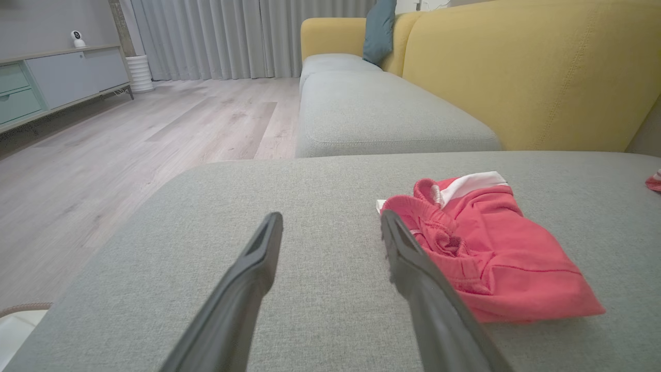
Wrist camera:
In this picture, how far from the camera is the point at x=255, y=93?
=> 104.0 in
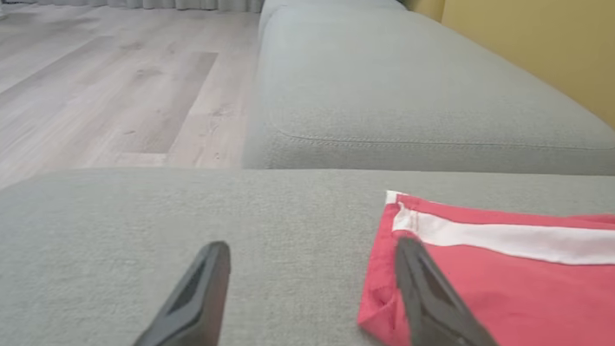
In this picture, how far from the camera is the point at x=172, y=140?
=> 51.6 in
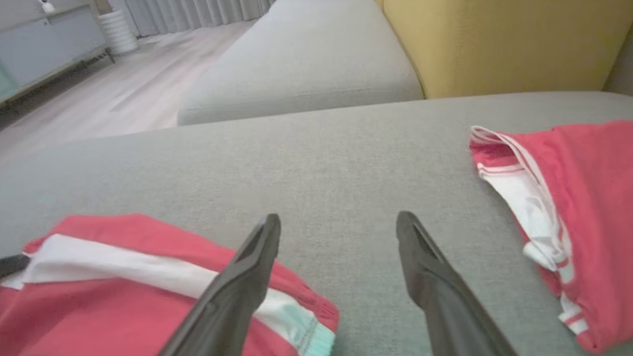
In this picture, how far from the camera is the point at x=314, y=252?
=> 8.8 in
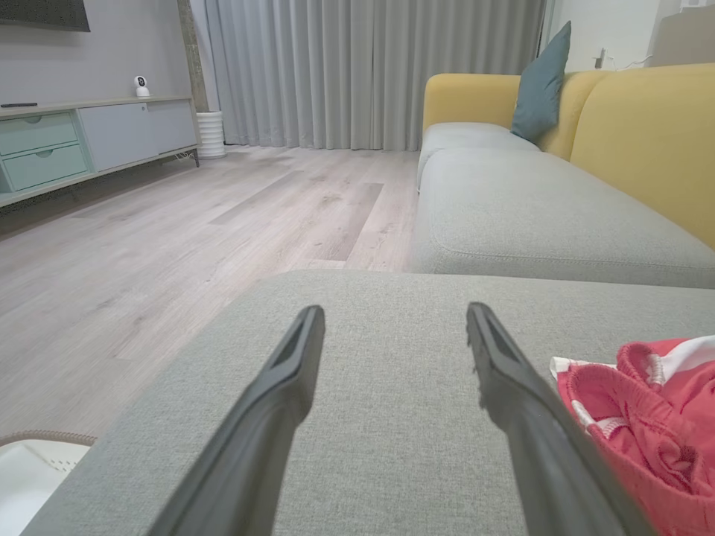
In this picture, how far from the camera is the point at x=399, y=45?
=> 130.7 in
